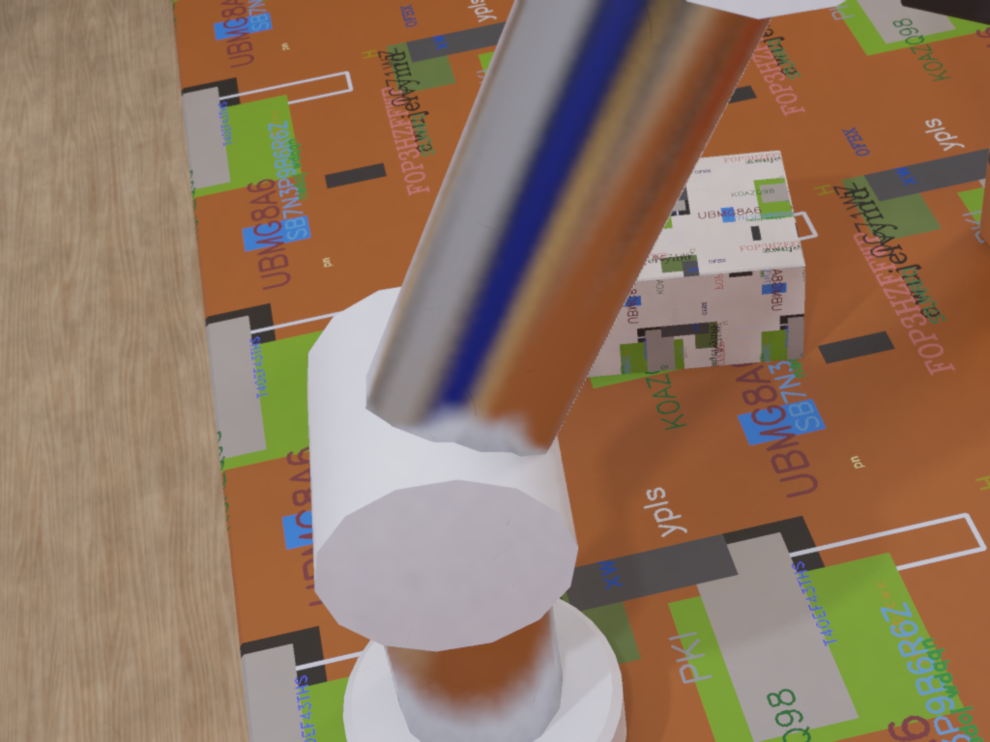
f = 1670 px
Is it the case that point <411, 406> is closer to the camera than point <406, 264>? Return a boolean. true
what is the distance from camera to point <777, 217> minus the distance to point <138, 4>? approx. -215.1 cm
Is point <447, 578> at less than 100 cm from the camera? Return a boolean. true
